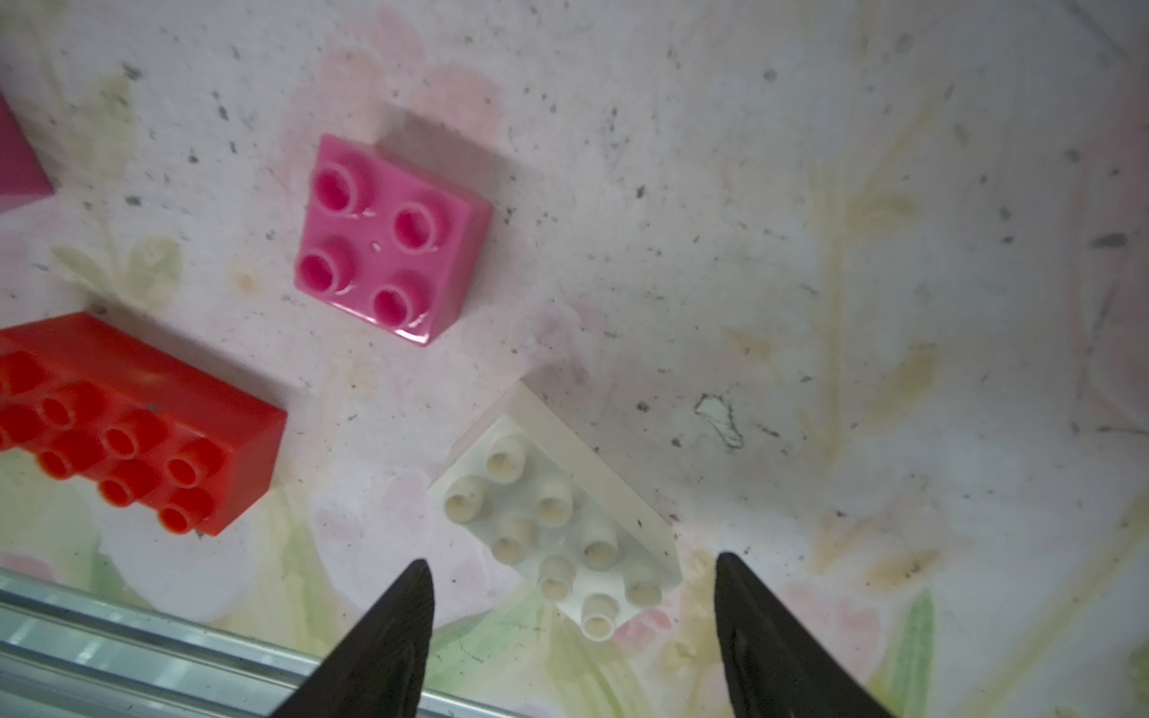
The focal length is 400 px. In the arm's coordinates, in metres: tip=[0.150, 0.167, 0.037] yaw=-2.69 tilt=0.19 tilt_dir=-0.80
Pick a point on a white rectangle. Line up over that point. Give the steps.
White rectangle: at (559, 529)
Going straight down, the gripper lands at: (573, 555)
Error right in the picture ≈ -0.004 m
Error up in the picture ≈ 0.006 m
Picture right, in the arm's axes = (cos(yaw), sin(yaw)) = (cos(-2.69), sin(-2.69)) = (-0.900, -0.436)
Picture up, in the arm's axes = (-sin(yaw), cos(yaw)) = (0.436, -0.900)
Move = error right × picture right + error up × picture up = -0.004 × (-0.900, -0.436) + 0.006 × (0.436, -0.900) = (0.006, -0.004) m
Goal = tip + move = (0.150, 0.167) + (0.006, -0.004) = (0.156, 0.163) m
Length of the move = √(0.006² + (-0.004)²) = 0.007 m
Lined up before moving (within 0.02 m)? 0.007 < 0.02, so yes
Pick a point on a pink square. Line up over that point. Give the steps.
Pink square: at (389, 239)
Going straight down, the gripper lands at: (573, 555)
Error right in the picture ≈ -0.038 m
Error up in the picture ≈ 0.072 m
Picture right, in the arm's axes = (cos(yaw), sin(yaw)) = (cos(-2.69), sin(-2.69)) = (-0.900, -0.436)
Picture up, in the arm's axes = (-sin(yaw), cos(yaw)) = (0.436, -0.900)
Move = error right × picture right + error up × picture up = -0.038 × (-0.900, -0.436) + 0.072 × (0.436, -0.900) = (0.066, -0.048) m
Goal = tip + move = (0.150, 0.167) + (0.066, -0.048) = (0.216, 0.119) m
Length of the move = √(0.066² + (-0.048)²) = 0.082 m
Lined up before moving (within 0.02 m)? 0.082 ≥ 0.02, so no
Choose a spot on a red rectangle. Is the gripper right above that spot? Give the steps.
Red rectangle: at (131, 429)
Going straight down, the gripper lands at: (573, 555)
Error right in the picture ≈ -0.109 m
Error up in the picture ≈ 0.030 m
Picture right, in the arm's axes = (cos(yaw), sin(yaw)) = (cos(-2.69), sin(-2.69)) = (-0.900, -0.436)
Picture up, in the arm's axes = (-sin(yaw), cos(yaw)) = (0.436, -0.900)
Move = error right × picture right + error up × picture up = -0.109 × (-0.900, -0.436) + 0.030 × (0.436, -0.900) = (0.111, 0.021) m
Goal = tip + move = (0.150, 0.167) + (0.111, 0.021) = (0.261, 0.188) m
Length of the move = √(0.111² + 0.021²) = 0.113 m
Lined up (within 0.02 m)? 0.113 ≥ 0.02, so no
